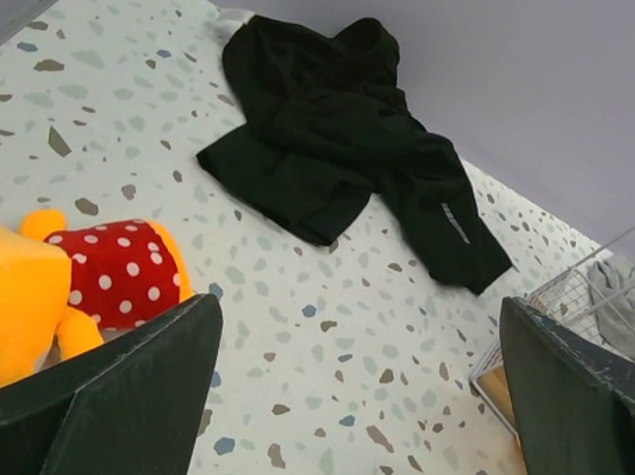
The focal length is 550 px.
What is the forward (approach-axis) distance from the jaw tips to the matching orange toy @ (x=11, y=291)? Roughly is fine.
9 cm
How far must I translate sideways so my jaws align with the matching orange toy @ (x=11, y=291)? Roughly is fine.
left 20 cm
